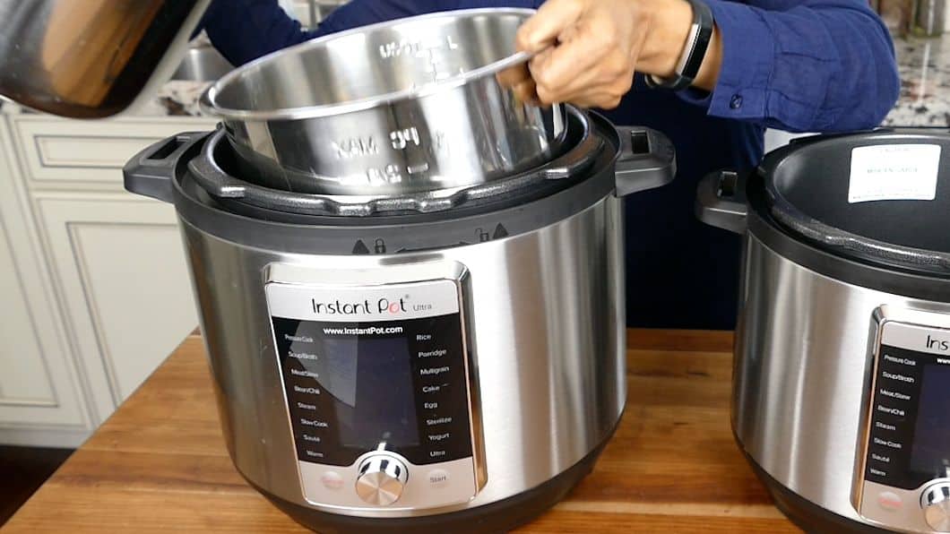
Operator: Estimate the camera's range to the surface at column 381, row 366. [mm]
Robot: 889
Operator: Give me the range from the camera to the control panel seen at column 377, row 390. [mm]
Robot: 897
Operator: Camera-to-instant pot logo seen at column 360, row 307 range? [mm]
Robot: 870
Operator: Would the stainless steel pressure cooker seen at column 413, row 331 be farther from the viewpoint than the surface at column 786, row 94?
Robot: Nope.
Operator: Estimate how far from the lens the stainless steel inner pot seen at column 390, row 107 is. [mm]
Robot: 841
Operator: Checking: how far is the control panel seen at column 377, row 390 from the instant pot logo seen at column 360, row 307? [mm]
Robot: 60
